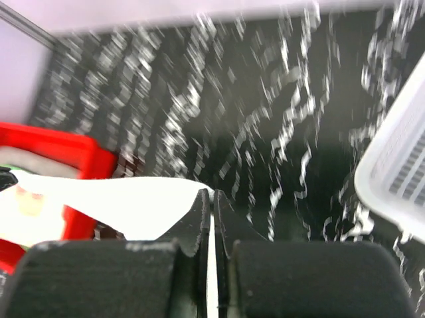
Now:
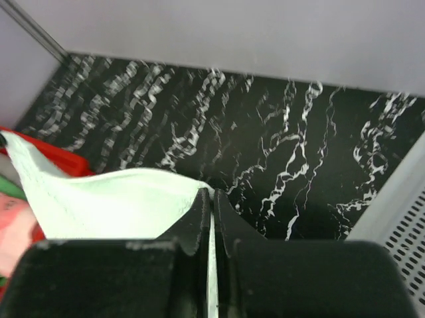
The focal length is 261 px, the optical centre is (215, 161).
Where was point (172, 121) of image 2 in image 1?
[169, 84]
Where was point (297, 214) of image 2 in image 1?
[309, 154]
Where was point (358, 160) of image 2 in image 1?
[367, 89]
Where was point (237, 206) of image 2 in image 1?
[249, 157]
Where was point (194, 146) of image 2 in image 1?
[197, 107]
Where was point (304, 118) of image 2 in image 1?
[305, 56]
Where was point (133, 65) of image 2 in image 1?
[122, 37]
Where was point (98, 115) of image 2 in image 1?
[99, 95]
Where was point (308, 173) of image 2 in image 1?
[316, 113]
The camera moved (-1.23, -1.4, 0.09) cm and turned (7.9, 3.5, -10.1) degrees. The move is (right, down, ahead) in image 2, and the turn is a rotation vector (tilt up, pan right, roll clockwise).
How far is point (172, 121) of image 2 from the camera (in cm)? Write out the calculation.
Same point in image 1: (169, 84)
Lens distortion: small
Without the rotation = (169, 84) rotated by (-7.9, -3.5, 10.1) degrees = (165, 113)
Shift in y = 113 - 121 = -8 px, too small to triangulate
Estimated depth: about 56.2 cm
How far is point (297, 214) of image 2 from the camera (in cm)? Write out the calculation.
Same point in image 1: (309, 154)
Lens distortion: small
Without the rotation = (309, 154) rotated by (-7.9, -3.5, 10.1) degrees = (289, 205)
Shift in y = 205 - 214 = -9 px, too small to triangulate
Estimated depth: about 41.8 cm
